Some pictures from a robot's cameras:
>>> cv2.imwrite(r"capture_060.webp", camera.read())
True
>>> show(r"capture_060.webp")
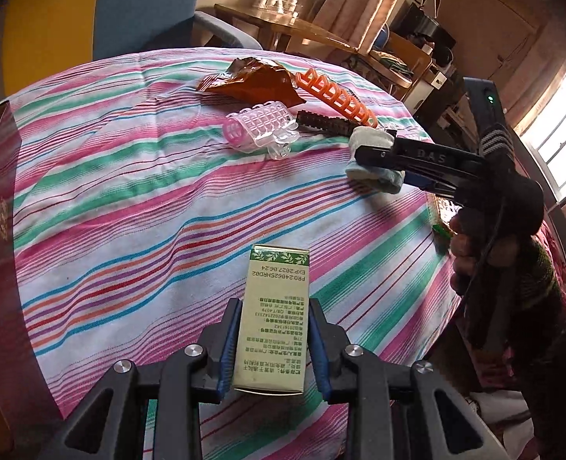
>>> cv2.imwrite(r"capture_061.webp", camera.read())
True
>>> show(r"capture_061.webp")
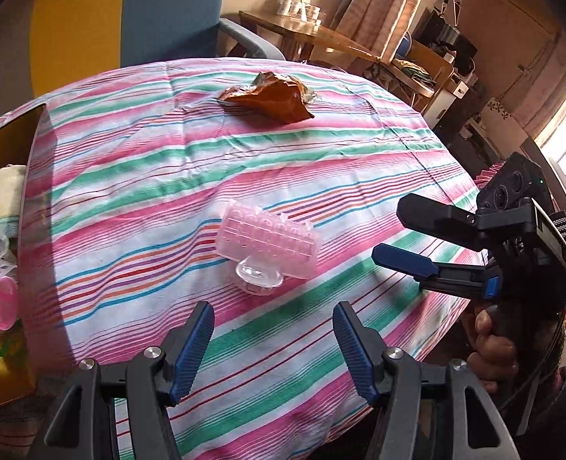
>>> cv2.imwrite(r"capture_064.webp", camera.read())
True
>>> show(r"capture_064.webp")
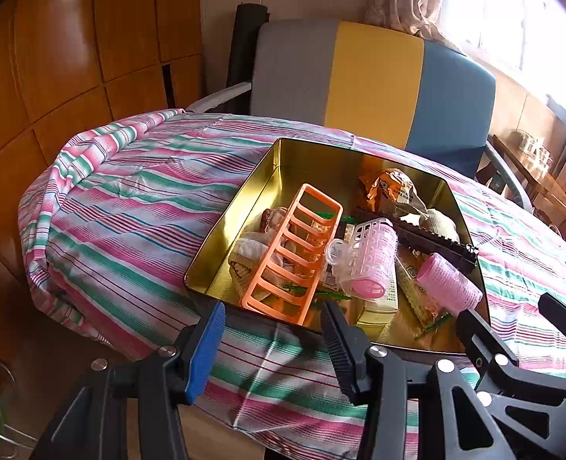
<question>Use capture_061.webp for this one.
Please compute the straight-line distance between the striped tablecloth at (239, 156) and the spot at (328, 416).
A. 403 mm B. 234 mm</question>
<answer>B</answer>
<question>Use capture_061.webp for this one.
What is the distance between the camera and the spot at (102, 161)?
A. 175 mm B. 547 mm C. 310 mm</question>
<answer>A</answer>
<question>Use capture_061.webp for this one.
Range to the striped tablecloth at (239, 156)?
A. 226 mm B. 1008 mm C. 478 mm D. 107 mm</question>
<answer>A</answer>
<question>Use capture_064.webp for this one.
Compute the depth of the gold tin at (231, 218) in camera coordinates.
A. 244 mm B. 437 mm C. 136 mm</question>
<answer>A</answer>
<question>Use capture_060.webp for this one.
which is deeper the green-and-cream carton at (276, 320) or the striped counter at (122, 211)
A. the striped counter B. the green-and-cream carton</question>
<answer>A</answer>
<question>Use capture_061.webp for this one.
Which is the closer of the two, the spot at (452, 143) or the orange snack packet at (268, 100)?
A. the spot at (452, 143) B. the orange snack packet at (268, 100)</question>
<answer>B</answer>
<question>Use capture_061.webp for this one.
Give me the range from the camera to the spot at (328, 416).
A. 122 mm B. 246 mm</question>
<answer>A</answer>
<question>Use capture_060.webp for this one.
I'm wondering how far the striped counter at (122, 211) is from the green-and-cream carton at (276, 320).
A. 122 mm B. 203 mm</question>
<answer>A</answer>
